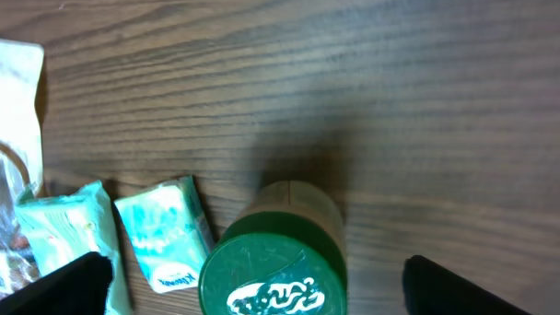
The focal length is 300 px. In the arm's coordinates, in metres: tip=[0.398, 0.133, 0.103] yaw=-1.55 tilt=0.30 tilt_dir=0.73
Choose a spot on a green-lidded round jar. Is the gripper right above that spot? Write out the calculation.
Green-lidded round jar: at (272, 284)
Where the gripper would land: (277, 228)
Offset right in the picture ≈ -0.001 m
Offset up in the picture ≈ -0.022 m
Picture right, in the arm's axes = (cos(yaw), sin(yaw)) = (cos(-1.55), sin(-1.55)) = (0.021, -1.000)
Picture up, in the arm's axes = (-sin(yaw), cos(yaw)) = (1.000, 0.021)
Move = offset right × picture right + offset up × picture up = -0.001 × (0.021, -1.000) + (-0.022) × (1.000, 0.021) = (-0.022, 0.001) m
Target = tip + move = (0.398, 0.133) + (-0.022, 0.001) = (0.376, 0.134) m
Distance to move = √((-0.022)² + 0.001²) = 0.022 m
Lined up (within 0.02 m)? 0.022 ≥ 0.02, so no
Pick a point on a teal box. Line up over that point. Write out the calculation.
Teal box: at (161, 213)
Where the gripper would land: (277, 228)
Offset right in the picture ≈ -0.085 m
Offset up in the picture ≈ -0.021 m, ignoring height (the point only appears above the landing spot because of the viewpoint)
Picture right, in the arm's axes = (cos(yaw), sin(yaw)) = (cos(-1.55), sin(-1.55)) = (0.021, -1.000)
Picture up, in the arm's axes = (-sin(yaw), cos(yaw)) = (1.000, 0.021)
Move = offset right × picture right + offset up × picture up = -0.085 × (0.021, -1.000) + (-0.021) × (1.000, 0.021) = (-0.023, 0.085) m
Target = tip + move = (0.398, 0.133) + (-0.023, 0.085) = (0.375, 0.218) m
Distance to move = √((-0.023)² + 0.085²) = 0.088 m
Lined up before the move (within 0.02 m)? 0.088 ≥ 0.02, so no
